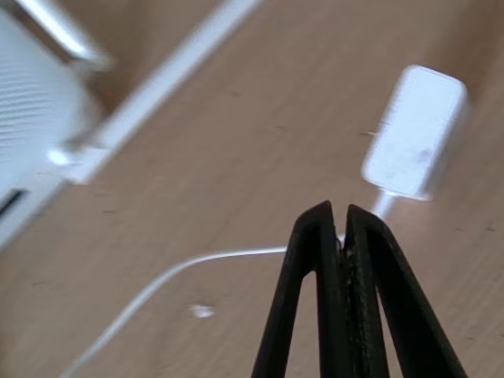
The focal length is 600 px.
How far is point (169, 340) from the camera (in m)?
0.34
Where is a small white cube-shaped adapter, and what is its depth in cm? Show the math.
Position in the image: (415, 163)
Endpoints: (391, 193), (441, 73)
Apparent size = √((441 - 391)² + (193 - 73)²) = 130 px
Actual size ≈ 6.4 cm
Depth = focal length × actual size / apparent size = 600 × 6.4 / 130 = 29.5 cm
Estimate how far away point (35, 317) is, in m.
0.37
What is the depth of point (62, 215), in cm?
38.2
